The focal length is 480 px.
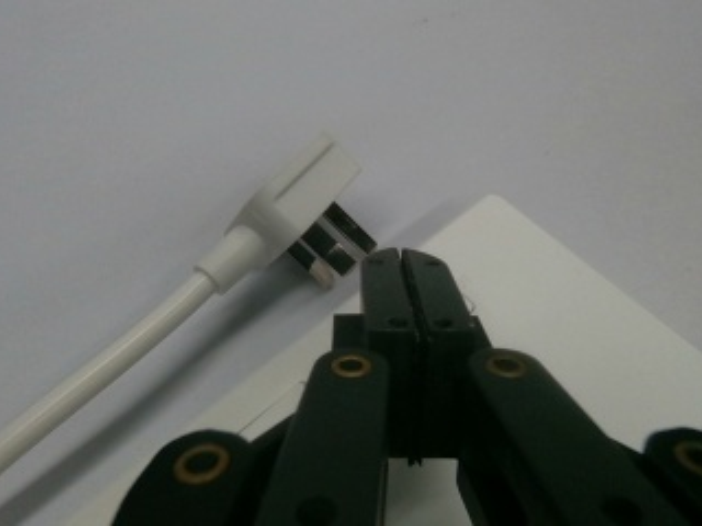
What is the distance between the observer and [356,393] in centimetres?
6.6

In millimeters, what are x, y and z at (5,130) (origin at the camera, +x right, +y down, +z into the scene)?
(-131, -50, 179)

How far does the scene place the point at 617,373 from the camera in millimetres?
112

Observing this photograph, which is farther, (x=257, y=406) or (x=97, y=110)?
(x=97, y=110)

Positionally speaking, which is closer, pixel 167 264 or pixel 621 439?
pixel 621 439

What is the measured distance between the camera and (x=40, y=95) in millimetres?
190

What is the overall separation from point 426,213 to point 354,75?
0.077 meters

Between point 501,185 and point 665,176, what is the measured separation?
65 mm

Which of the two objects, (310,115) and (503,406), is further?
(310,115)

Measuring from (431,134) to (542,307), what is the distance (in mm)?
91

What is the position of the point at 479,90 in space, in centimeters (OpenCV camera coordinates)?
(5.4, -7.3, 20.0)

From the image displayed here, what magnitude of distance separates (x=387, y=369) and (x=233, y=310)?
84 millimetres

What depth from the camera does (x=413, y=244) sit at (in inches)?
6.25

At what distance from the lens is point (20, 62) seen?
0.200m

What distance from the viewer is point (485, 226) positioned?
134 mm

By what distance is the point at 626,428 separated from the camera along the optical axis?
0.106 meters

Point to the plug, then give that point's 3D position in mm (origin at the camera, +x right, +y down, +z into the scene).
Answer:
(310, 202), at (-11, -16, 126)

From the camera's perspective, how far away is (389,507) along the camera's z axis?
0.082 m
